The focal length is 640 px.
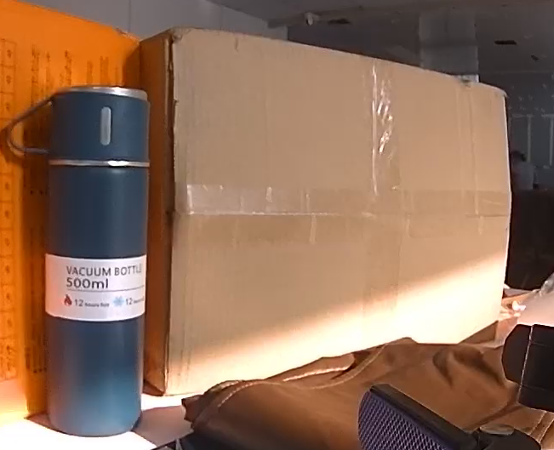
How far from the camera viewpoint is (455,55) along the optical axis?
6604 millimetres

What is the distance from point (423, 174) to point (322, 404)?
0.310 metres

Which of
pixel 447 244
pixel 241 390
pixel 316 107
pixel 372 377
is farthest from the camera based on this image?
pixel 447 244

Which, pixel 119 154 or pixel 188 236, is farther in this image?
pixel 188 236

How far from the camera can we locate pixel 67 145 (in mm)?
366

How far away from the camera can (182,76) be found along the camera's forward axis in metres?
0.451

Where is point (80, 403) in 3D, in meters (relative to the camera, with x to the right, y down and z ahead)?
(-0.122, 0.114, 0.377)

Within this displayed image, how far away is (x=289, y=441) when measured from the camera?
32.4 centimetres

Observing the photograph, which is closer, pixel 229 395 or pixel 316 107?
pixel 229 395

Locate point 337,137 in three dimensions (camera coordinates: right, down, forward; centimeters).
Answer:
(5.2, -7.3, 53.3)

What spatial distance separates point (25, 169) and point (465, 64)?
6.894 metres

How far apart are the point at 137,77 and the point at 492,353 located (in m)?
0.340

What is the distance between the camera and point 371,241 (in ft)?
1.849

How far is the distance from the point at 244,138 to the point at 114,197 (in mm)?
136

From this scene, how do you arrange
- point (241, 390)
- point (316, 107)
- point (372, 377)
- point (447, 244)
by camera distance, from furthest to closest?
1. point (447, 244)
2. point (316, 107)
3. point (372, 377)
4. point (241, 390)

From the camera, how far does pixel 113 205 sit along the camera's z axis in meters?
0.377

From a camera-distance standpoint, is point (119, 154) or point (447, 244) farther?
point (447, 244)

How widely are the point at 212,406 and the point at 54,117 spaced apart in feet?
0.664

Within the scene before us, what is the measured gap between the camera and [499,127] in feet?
2.213

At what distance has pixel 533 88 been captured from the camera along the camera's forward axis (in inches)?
264.59

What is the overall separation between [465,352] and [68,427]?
0.919 ft

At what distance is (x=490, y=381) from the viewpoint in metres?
0.413

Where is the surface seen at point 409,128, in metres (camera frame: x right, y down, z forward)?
(0.127, -0.090, 0.587)
